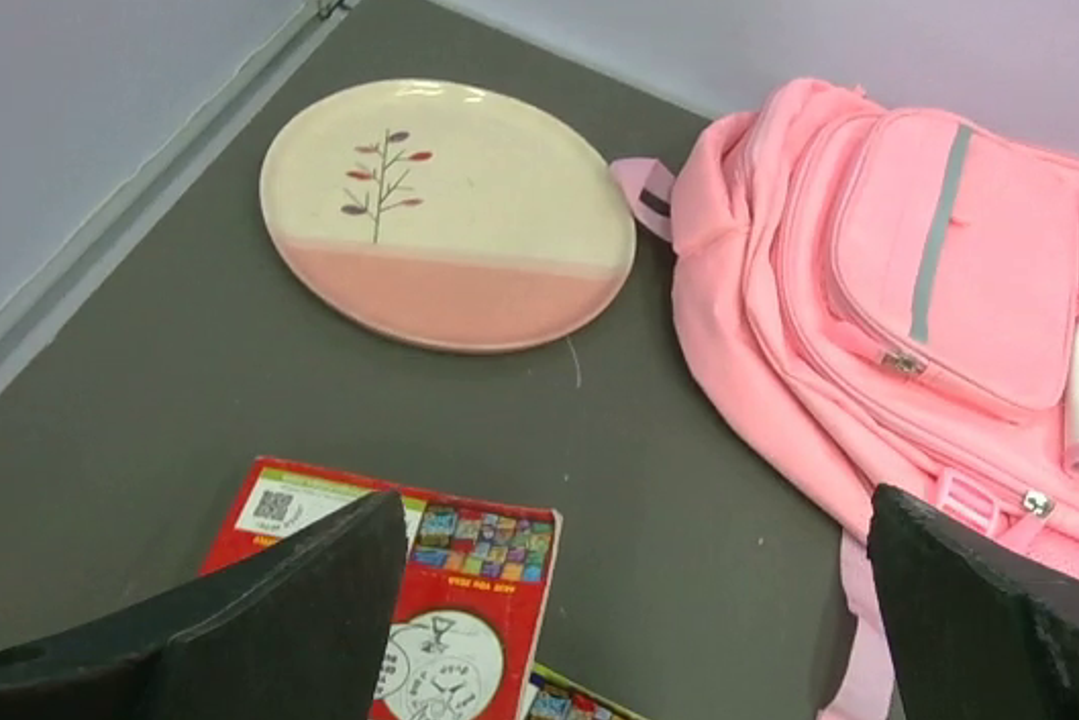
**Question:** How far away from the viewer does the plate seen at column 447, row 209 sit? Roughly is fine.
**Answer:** Roughly 45 cm

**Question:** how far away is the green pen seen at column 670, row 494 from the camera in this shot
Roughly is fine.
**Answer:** I don't see any green pen in this image.

